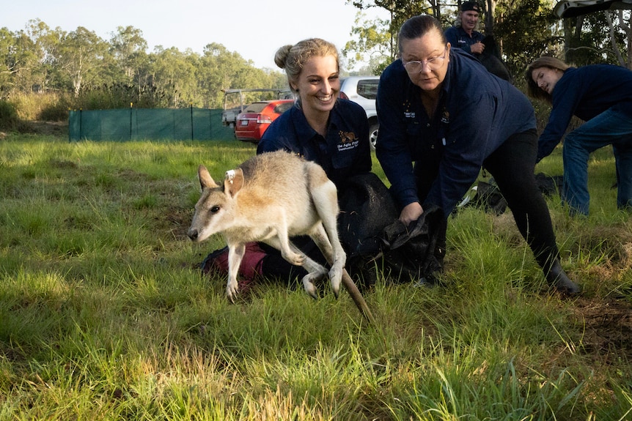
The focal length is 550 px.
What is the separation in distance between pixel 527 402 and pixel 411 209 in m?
1.54

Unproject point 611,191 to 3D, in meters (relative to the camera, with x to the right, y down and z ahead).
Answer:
(3.75, -0.24, 7.01)

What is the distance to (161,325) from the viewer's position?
10.4 ft

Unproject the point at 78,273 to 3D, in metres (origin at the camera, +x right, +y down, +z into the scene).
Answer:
(-1.86, 0.49, 4.33)

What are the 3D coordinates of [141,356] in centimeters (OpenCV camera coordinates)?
(-86, 72, 274)

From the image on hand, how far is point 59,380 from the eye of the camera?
2492mm

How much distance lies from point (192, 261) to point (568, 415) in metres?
3.24

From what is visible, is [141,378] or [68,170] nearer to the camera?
[141,378]

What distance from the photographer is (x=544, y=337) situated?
10.3 feet

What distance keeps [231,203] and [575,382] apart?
178cm

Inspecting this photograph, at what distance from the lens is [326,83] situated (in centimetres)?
340

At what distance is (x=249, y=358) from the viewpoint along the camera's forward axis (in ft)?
9.21

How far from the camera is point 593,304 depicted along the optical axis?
3643 millimetres

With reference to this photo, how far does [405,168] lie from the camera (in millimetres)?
3770

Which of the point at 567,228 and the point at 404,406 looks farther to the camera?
the point at 567,228

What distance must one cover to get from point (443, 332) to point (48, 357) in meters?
2.16

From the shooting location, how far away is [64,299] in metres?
3.59

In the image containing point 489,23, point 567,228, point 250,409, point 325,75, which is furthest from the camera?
point 489,23

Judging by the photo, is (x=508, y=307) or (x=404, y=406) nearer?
(x=404, y=406)

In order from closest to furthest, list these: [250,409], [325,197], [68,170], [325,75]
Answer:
[250,409]
[325,197]
[325,75]
[68,170]

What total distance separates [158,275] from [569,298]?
2.92 meters

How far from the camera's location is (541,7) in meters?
18.2

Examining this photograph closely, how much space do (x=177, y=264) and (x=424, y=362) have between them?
2538 mm
